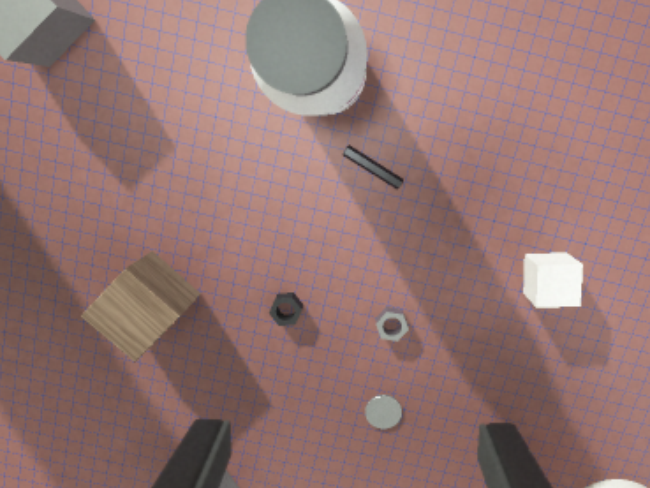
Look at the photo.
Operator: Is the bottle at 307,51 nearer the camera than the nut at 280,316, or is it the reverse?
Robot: The bottle.
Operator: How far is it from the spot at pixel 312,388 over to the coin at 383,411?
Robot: 4.4 cm.
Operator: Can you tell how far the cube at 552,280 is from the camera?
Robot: 26.3 cm.
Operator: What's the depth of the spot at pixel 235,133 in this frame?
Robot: 27.9 cm.
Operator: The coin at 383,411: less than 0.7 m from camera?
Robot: Yes.
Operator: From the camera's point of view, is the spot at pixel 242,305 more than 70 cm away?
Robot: No.
